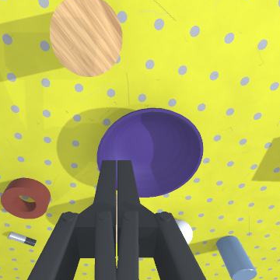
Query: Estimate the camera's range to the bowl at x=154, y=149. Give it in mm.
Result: Maybe 257 millimetres.
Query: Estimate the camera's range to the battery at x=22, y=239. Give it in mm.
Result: Maybe 309 millimetres.
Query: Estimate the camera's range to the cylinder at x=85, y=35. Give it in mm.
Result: Maybe 128 millimetres.
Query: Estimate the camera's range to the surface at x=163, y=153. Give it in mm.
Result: Maybe 262 millimetres.
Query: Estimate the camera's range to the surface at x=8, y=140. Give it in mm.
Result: Maybe 232 millimetres.
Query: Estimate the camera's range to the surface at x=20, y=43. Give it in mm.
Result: Maybe 188 millimetres.
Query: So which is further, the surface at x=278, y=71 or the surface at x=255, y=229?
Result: The surface at x=255, y=229.
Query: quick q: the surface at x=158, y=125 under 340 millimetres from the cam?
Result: yes
